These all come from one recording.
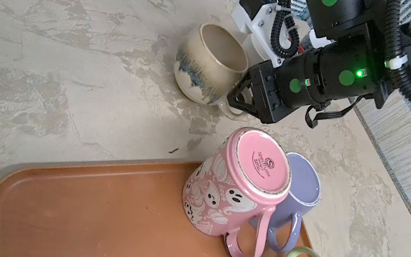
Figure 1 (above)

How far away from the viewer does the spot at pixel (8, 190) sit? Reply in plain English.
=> Somewhere near 0.284 metres.
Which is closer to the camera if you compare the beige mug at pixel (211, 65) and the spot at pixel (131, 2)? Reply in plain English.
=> The beige mug at pixel (211, 65) is closer.
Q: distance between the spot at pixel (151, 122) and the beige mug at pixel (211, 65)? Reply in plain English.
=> They're about 0.110 metres apart.
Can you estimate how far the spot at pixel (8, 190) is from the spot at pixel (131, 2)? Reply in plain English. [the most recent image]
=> Around 0.335 metres, point to point.
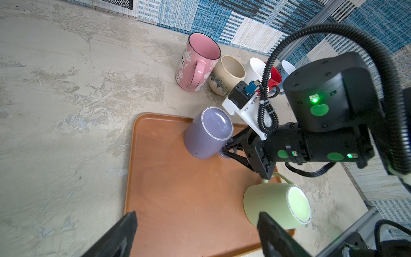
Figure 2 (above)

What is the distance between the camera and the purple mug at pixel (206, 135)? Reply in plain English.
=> Roughly 0.274 metres from the viewpoint.
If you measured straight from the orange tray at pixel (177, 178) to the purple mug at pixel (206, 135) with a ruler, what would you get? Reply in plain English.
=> ~0.103 metres
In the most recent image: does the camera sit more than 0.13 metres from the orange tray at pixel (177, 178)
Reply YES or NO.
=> YES
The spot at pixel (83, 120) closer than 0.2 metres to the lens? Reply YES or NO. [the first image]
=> NO
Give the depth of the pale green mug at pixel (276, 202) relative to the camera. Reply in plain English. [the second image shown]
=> About 0.262 metres from the camera.
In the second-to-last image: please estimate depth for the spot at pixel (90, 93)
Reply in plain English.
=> It's roughly 0.380 metres from the lens.
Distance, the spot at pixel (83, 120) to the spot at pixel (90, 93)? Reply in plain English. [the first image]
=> That's roughly 0.041 metres.
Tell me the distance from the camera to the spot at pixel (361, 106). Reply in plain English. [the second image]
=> Estimated at 0.143 metres.
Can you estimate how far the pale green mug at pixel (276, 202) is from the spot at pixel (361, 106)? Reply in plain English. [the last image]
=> Best guess: 0.193 metres.
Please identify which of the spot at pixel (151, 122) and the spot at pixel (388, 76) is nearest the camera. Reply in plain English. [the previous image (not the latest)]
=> The spot at pixel (388, 76) is in front.
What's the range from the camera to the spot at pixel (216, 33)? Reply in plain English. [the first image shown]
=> The camera is 0.432 metres from the spot at pixel (216, 33).
